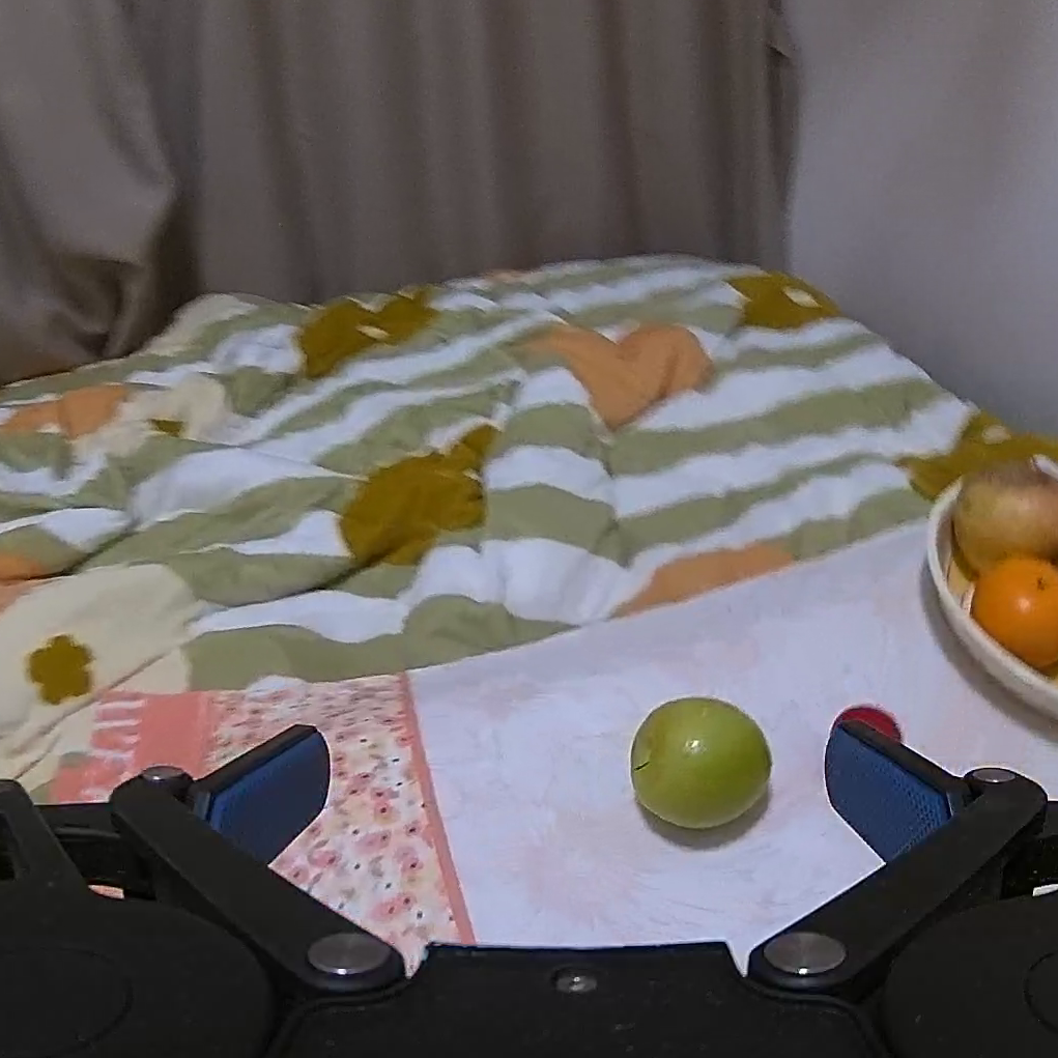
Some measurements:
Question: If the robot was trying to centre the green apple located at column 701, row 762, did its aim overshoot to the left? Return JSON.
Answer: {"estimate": "yes"}

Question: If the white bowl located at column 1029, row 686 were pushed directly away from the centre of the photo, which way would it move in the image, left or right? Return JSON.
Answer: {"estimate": "right"}

